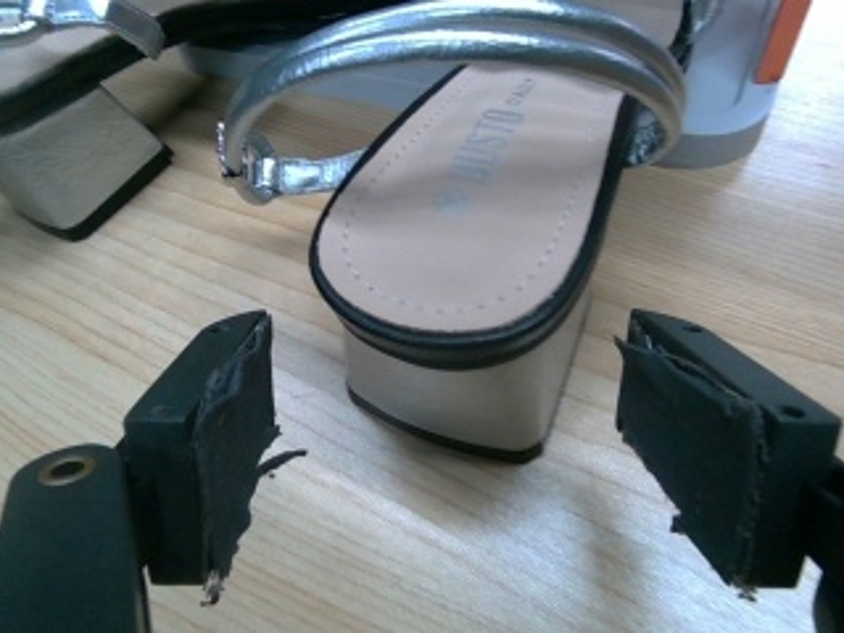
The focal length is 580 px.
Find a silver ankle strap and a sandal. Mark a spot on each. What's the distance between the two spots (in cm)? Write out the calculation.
Silver ankle strap: pixel (578, 40), depth: about 9.1 cm
Sandal: pixel (457, 236), depth: about 10.7 cm
Gap in the image plane: about 3.4 cm
Depth gap = 10.7 - 9.1 = 1.6 cm
Distance = sqrt(gap in the image plane^2 + depth gap^2) = sqrt(3.4^2 + 1.6^2) = 3.8 cm
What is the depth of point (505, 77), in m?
0.138
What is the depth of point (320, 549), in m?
0.127
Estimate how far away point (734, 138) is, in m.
0.169
